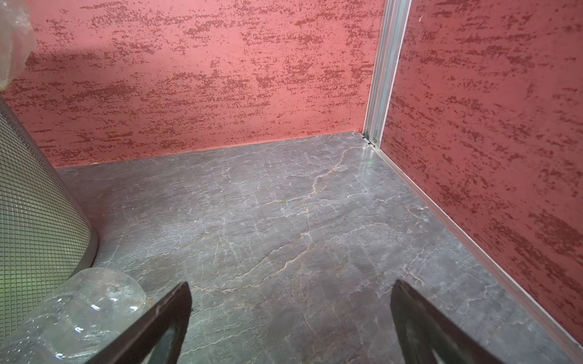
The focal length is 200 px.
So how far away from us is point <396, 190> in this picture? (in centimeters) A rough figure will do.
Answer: 31 cm
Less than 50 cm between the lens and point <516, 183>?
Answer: Yes
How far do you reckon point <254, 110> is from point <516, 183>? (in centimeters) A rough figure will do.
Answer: 42 cm
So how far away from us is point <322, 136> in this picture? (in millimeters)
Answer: 460 mm
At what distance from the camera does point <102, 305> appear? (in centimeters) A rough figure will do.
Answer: 20 cm
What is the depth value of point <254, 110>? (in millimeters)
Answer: 440 mm
